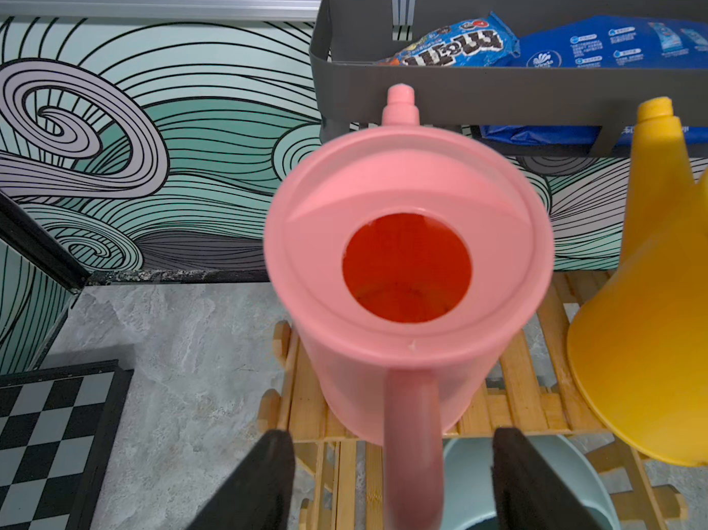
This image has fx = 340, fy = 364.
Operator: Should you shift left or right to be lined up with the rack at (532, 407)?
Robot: right
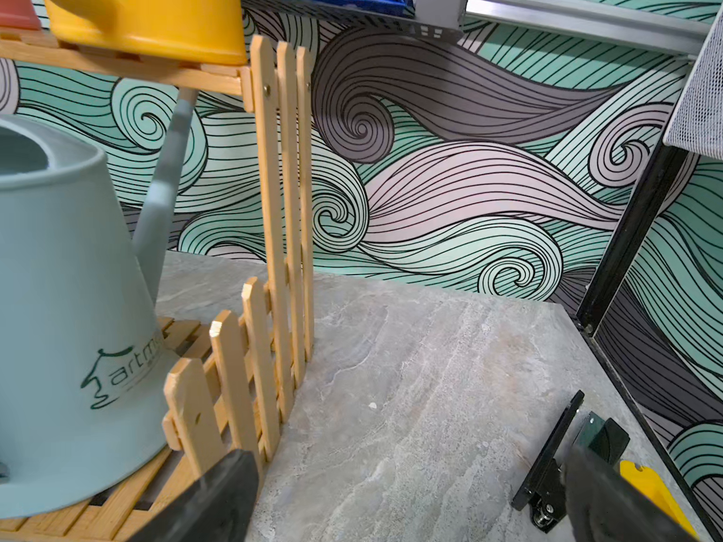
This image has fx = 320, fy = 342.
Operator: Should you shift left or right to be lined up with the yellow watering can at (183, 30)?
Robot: left
